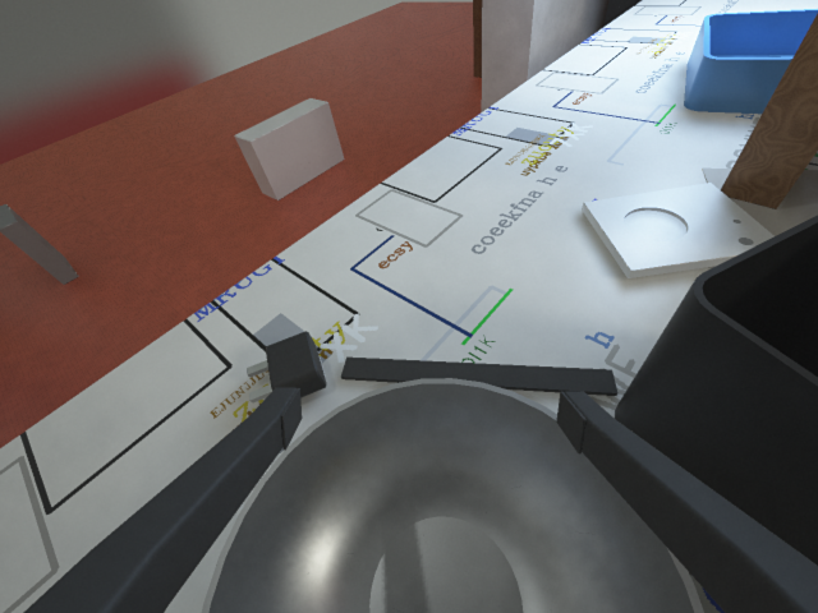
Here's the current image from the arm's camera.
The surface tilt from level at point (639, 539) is 71°.
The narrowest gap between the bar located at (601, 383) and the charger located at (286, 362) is 11 mm.
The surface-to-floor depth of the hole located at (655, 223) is 3 mm.
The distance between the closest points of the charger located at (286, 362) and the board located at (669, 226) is 243 mm.
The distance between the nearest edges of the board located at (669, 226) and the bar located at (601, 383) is 90 mm.
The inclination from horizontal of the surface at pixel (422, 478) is 35°.
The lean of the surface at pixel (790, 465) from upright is 0°.
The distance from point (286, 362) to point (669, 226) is 327 mm.
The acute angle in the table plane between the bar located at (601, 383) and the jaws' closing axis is 8°.
